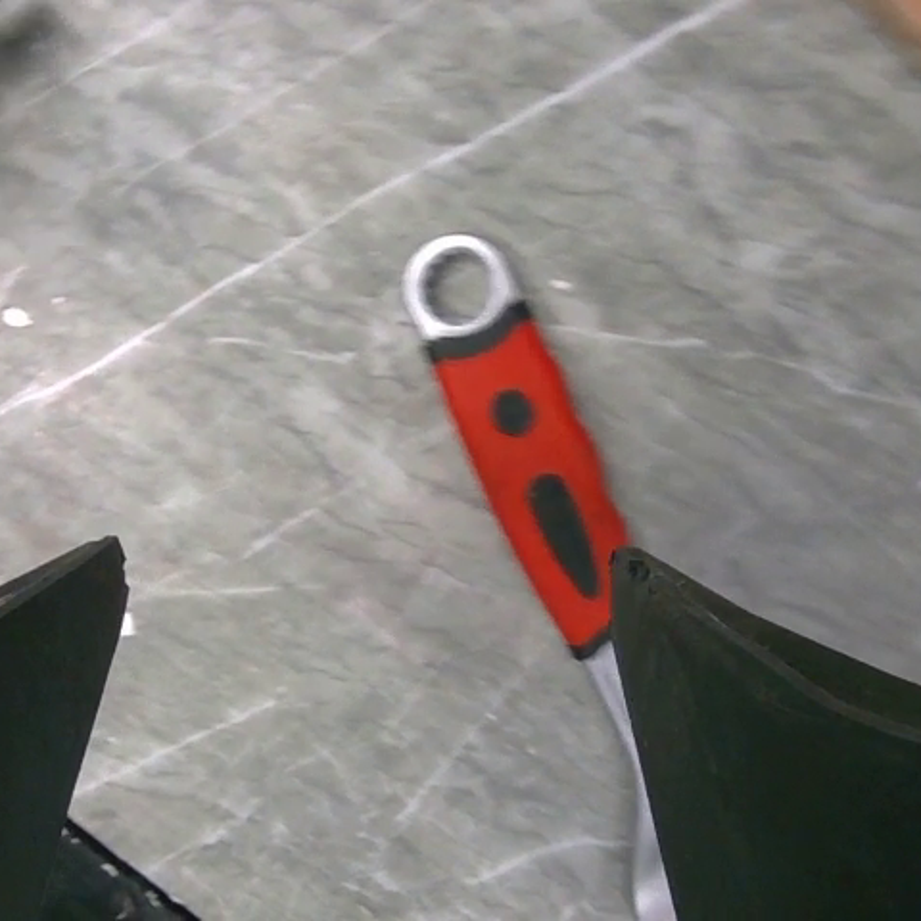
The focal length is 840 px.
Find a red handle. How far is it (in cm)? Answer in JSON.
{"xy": [528, 442], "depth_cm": 24.5}
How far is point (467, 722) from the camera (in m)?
0.28
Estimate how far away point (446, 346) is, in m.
0.24
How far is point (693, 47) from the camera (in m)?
0.24
